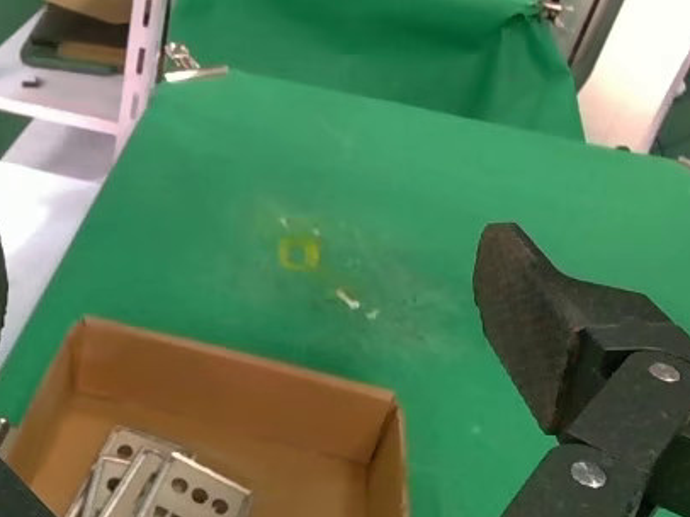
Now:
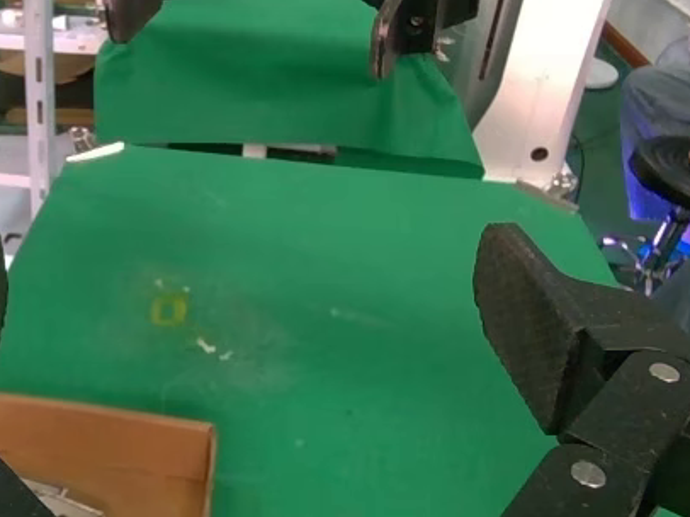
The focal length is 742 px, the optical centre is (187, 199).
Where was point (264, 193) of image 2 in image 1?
[393, 137]
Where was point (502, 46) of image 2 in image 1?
[598, 33]
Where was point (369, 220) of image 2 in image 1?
[519, 180]
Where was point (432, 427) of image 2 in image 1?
hidden
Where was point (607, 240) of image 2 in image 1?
hidden
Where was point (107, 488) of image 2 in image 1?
[246, 460]
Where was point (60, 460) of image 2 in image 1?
[183, 416]
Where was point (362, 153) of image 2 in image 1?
hidden
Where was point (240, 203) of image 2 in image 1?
[368, 144]
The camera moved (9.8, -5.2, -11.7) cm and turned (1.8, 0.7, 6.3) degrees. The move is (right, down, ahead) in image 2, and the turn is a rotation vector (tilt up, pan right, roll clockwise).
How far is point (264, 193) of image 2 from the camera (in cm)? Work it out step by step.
Same point in image 1: (393, 137)
Lens distortion: small
Corrected for the turn = (393, 137) rotated by (-1.8, -0.7, -6.3) degrees = (376, 139)
Parallax in x = 376 - 264 = 112 px
Pixels from centre = 376 - 187 = 189 px
Depth = (focal length × move right - pixels from centre × move ahead) / parallax = (742 × 9.8 - 189 × (-11.7)) / 112 = (7271.6 - (-2211.3)) / 112 = 9482.9 / 112 = 84.7 cm
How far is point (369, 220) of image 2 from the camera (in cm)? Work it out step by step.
Same point in image 1: (519, 180)
Lens distortion: small
Corrected for the turn = (519, 180) rotated by (-1.8, -0.7, -6.3) degrees = (505, 168)
Parallax in x = 505 - 369 = 136 px
Pixels from centre = 505 - 187 = 318 px
Depth = (focal length × move right - pixels from centre × move ahead) / parallax = (742 × 9.8 - 318 × (-11.7)) / 136 = (7271.6 - (-3720.6)) / 136 = 10992.2 / 136 = 80.8 cm
